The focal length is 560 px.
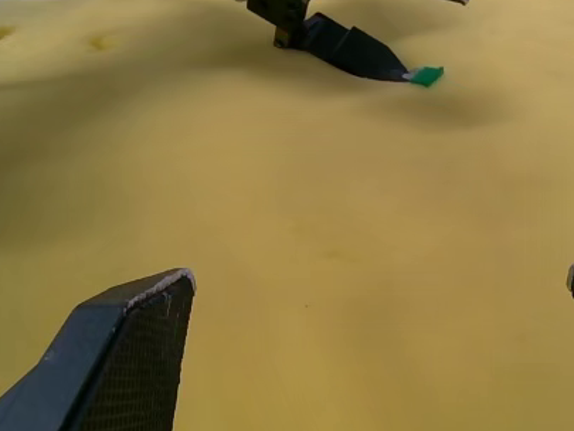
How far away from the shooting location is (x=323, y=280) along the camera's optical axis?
221 mm

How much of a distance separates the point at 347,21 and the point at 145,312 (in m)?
0.309

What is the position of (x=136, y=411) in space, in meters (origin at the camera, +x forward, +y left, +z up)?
(0.075, 0.020, -0.026)

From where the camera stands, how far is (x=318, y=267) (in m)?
0.226

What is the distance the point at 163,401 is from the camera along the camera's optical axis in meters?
0.086

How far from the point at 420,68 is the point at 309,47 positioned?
0.214ft

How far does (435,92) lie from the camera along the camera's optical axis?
30.4cm

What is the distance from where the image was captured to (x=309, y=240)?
0.238m

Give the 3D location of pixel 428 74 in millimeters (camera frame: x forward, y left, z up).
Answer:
(314, -81, 80)

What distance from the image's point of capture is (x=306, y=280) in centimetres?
22.2

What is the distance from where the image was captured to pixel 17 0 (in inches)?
15.59

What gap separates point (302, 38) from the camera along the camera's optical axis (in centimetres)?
32.8

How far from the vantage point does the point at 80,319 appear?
75mm

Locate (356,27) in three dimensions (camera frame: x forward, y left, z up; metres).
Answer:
(0.325, -0.041, 0.109)
